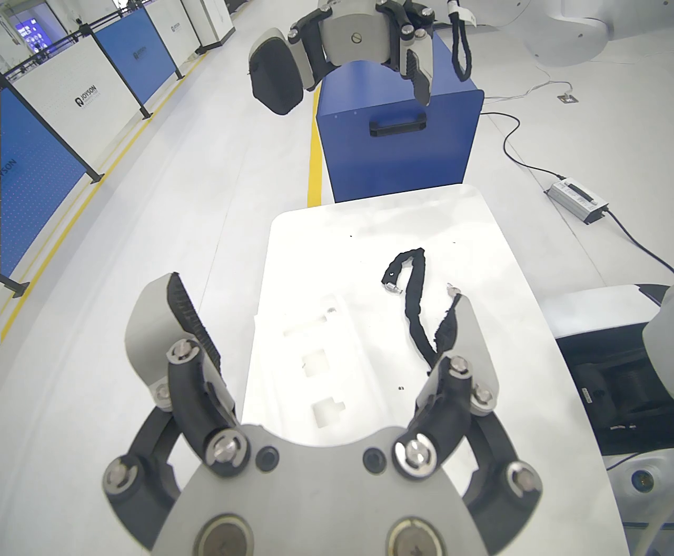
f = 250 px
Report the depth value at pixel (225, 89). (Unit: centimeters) 330.4
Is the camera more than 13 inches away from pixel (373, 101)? yes
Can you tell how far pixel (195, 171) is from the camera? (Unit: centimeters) 227.7
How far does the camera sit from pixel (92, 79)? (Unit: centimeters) 281.1
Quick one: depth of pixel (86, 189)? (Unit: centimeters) 268.5
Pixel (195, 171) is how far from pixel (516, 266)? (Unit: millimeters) 2562
